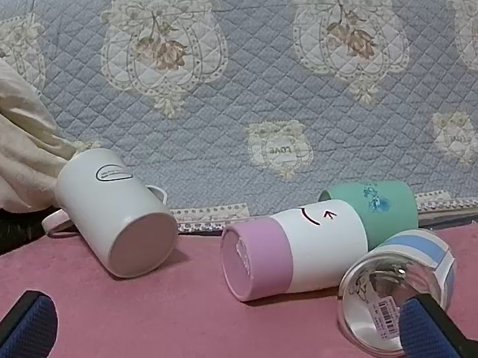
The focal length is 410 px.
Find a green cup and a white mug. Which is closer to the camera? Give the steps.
Green cup: pixel (379, 202), depth ≈ 37.8 cm
White mug: pixel (115, 219), depth ≈ 32.3 cm
Comparison: 32.3 < 37.8
Answer: white mug
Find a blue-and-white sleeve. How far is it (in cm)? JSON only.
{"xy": [422, 247], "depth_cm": 26.9}
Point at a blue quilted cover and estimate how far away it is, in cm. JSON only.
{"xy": [293, 80], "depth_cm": 57.6}
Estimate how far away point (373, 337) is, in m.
0.251
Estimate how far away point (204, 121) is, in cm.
57.5
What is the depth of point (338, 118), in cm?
57.1
